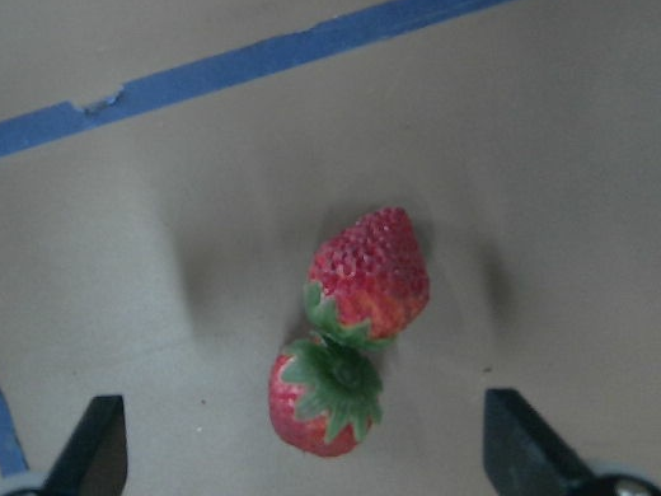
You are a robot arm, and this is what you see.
> Is the strawberry @ [369, 280] right of the gripper or left of it?
The side of the gripper that the strawberry @ [369, 280] is on is the right.
> up/down in my cam frame to face the strawberry @ [369, 280]
As shown by the wrist cam, the gripper reaches the strawberry @ [369, 280] in aim by moving up.
